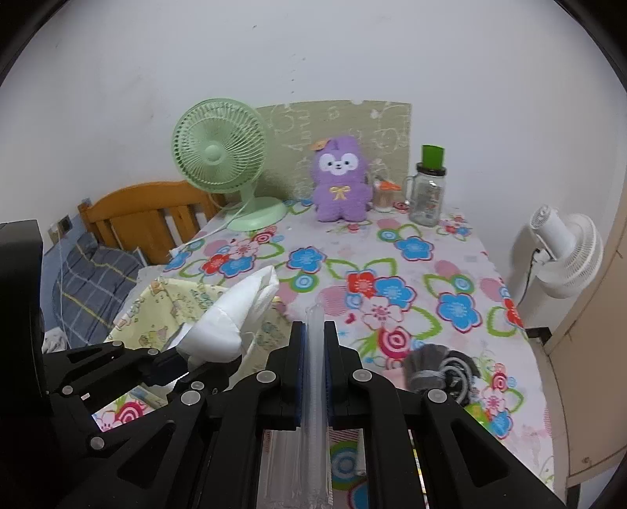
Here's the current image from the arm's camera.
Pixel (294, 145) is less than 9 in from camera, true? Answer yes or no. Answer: No.
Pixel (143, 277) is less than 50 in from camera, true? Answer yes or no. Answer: Yes.
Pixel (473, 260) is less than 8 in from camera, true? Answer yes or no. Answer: No.
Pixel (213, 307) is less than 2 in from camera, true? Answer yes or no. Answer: No.
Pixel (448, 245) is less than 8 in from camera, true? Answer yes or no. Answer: No.
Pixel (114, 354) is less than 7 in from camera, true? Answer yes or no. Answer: Yes.
